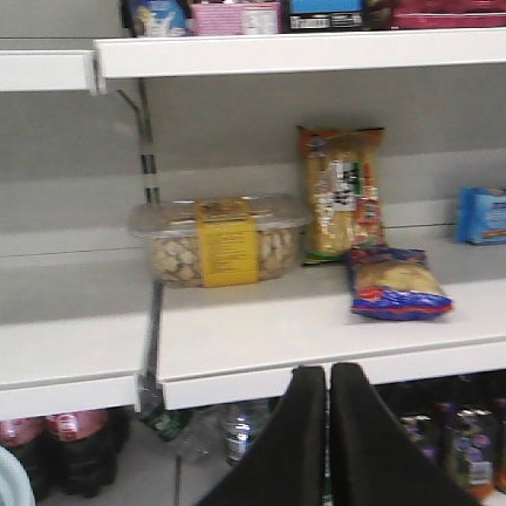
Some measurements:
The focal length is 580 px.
Could you estimate the x, y, z coordinates of the yellow label relative to the camera? I'd like them in meters, and the axes are x right, y up, z backward.
(-0.115, 0.040, -0.717)
